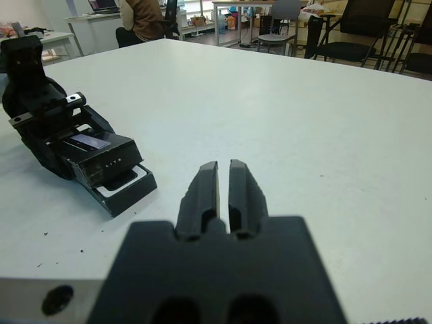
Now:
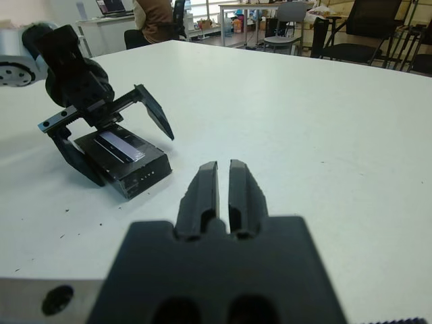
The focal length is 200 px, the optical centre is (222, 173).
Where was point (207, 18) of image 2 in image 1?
[201, 15]
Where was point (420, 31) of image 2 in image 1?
[414, 30]
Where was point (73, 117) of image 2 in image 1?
moved
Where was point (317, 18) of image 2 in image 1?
[311, 16]
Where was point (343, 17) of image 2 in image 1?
[338, 15]
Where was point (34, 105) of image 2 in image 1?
hidden
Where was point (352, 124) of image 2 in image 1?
[347, 130]
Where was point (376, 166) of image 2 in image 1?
[373, 177]
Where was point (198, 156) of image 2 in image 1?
[187, 166]
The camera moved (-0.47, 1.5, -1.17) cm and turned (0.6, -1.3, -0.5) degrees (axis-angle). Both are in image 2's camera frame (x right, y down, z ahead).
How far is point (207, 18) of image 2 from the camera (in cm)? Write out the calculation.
Match in image 1: (201, 15)
Lens distortion: small
Corrected for the turn = (201, 15) rotated by (-0.6, 1.3, 0.5) degrees = (207, 19)
Shift in y = 19 - 18 = 1 px, too small to triangulate
Estimated depth ≈ 364.0 cm
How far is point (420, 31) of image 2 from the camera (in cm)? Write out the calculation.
Match in image 1: (414, 30)
Lens distortion: too large to triangulate
Estimated depth ≈ 150.5 cm
